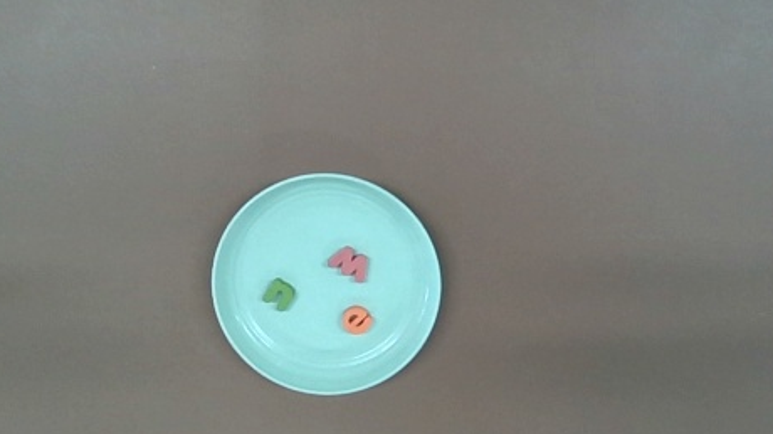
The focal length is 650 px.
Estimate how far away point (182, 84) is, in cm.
55.9
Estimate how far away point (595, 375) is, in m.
0.60
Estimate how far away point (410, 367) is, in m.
0.60
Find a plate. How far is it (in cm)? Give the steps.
Position in the image: (294, 254)
Edge pixels: (212, 284), (441, 284)
Span in the image = 441 − 212 = 229 px
True span ≈ 19.9 cm
Depth = focal length × true span ÷ span in the image = 650 × 19.9 ÷ 229 = 56.5 cm
